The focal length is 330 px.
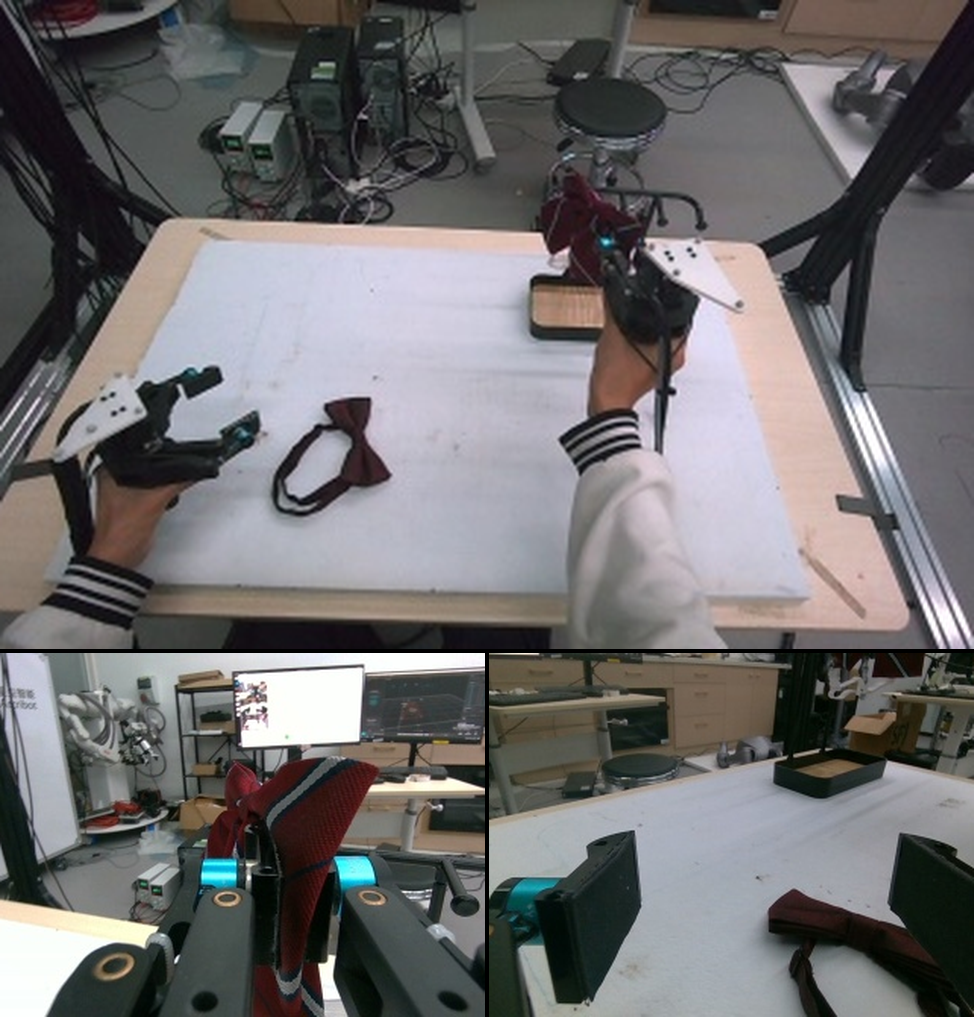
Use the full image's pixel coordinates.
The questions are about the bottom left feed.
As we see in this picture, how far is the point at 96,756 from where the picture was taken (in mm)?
2540

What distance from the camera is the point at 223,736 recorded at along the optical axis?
3101mm

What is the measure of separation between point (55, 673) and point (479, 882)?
3387 mm

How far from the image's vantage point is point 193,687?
267.2 cm

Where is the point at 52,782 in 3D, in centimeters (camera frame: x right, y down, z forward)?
(-121.5, -33.4, 209.9)

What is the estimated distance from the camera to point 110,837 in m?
2.799

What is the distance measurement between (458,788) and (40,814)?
88.31 inches

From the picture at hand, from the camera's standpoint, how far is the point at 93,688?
120.40 inches

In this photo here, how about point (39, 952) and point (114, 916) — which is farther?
point (114, 916)

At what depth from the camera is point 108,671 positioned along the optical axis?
10.094 feet

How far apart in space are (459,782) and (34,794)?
227.3 cm

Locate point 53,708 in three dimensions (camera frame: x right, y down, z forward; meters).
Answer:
(-1.178, -0.790, 2.045)

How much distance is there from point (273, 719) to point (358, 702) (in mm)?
402

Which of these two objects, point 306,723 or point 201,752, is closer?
point 306,723

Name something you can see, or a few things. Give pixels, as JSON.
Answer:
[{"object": "striped tie", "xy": [310, 804]}]

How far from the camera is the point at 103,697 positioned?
2640 millimetres

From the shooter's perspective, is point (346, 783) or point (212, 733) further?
point (212, 733)

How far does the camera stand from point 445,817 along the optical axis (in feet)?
7.305
